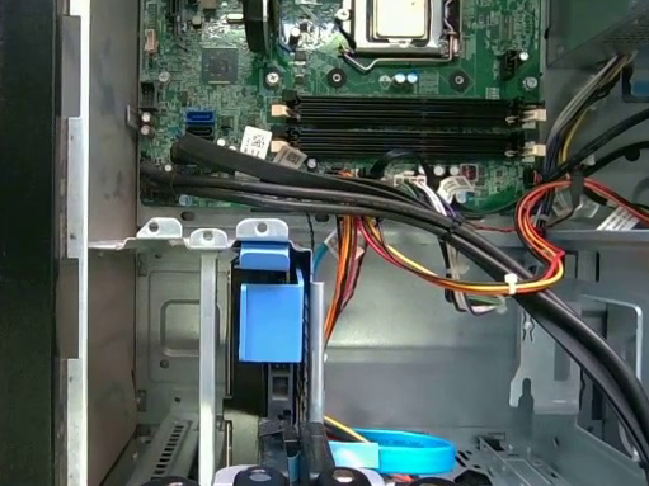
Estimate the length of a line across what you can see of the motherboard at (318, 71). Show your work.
Actual size ≈ 24.5 cm
Edge pixels: (141, 71), (540, 71)
Apparent size = 540 - 141 = 399 px
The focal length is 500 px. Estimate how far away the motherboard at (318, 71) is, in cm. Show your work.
Distance from the camera = focal length · actual size / apparent size = 500 · 24.5 / 399 = 30.7 cm
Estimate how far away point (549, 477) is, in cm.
27.9
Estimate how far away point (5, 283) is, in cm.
15.1
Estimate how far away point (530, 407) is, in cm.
27.0
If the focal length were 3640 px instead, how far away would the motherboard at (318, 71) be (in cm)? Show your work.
Distance from the camera = focal length · actual size / apparent size = 3640 · 24.5 / 399 = 223.5 cm
